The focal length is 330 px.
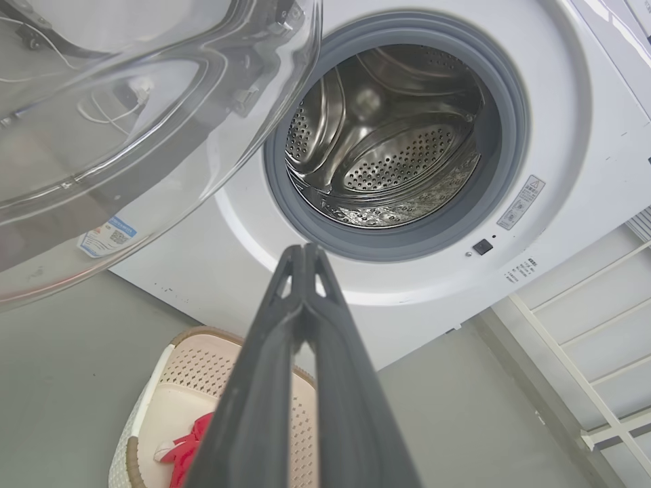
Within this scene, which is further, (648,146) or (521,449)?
(521,449)

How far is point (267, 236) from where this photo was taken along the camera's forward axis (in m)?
0.54

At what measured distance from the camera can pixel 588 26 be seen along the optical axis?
1.136ft

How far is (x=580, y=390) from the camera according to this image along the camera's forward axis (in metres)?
1.78

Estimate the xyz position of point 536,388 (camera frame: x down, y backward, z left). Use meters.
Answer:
(0.746, -1.750, -1.086)

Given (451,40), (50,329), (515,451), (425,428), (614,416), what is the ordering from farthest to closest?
1. (614,416)
2. (515,451)
3. (425,428)
4. (50,329)
5. (451,40)

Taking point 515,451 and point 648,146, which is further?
point 515,451

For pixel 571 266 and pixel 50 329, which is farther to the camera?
pixel 571 266

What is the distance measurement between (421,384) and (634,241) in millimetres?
1258

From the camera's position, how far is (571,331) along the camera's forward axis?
1.78 metres

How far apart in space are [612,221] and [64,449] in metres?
0.81

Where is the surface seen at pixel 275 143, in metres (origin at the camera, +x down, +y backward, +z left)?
(-0.137, -0.446, 0.068)

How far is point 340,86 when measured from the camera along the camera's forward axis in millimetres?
754

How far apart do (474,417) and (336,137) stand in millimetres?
1047

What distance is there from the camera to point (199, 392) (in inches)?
22.21

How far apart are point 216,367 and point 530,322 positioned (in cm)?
187.2

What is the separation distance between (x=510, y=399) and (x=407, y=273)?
1.26 meters

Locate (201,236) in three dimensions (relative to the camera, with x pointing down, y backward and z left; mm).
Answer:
(-13, -521, 197)

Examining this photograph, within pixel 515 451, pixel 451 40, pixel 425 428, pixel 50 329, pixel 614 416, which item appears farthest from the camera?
pixel 614 416

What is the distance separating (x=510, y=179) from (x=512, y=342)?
1.75 meters

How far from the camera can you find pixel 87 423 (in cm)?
45.0

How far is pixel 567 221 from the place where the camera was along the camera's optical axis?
47.8 centimetres

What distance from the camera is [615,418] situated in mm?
1590
